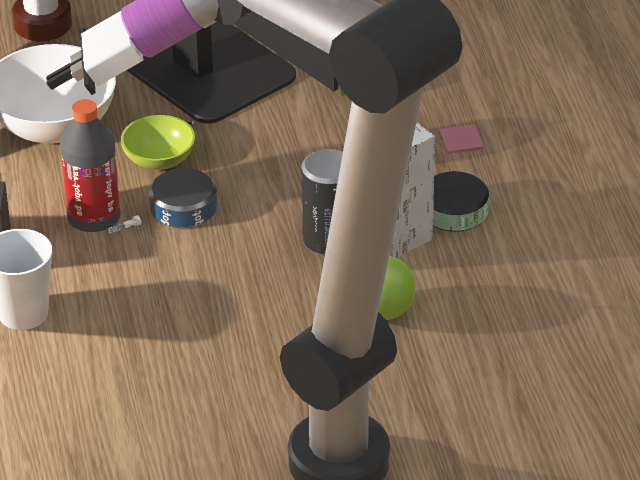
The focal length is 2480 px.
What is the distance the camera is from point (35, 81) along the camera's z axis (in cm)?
329.5

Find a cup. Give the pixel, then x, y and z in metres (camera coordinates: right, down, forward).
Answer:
(24, 278), at (-0.345, 0.045, 2.892)

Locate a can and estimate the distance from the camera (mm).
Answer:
[183,198], 3090 mm

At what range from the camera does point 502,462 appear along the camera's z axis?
2782mm

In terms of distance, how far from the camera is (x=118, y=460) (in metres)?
2.789

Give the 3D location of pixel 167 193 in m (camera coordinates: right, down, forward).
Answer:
(-0.191, -0.058, 3.097)

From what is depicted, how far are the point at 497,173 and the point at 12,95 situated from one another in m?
0.650

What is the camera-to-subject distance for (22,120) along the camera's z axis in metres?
3.160

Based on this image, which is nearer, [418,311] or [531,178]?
[418,311]

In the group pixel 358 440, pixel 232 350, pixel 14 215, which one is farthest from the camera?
pixel 14 215

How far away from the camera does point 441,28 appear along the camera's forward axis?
2.333 m

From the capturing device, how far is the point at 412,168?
2979 mm

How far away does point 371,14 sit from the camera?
233.5 centimetres

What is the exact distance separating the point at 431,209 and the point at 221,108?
0.377 meters

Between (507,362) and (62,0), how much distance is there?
907 mm

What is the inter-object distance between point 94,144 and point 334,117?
391 millimetres

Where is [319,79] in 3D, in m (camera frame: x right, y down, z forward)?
(-0.001, -0.204, 3.142)

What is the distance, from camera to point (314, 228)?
9.942ft

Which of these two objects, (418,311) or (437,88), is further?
(437,88)
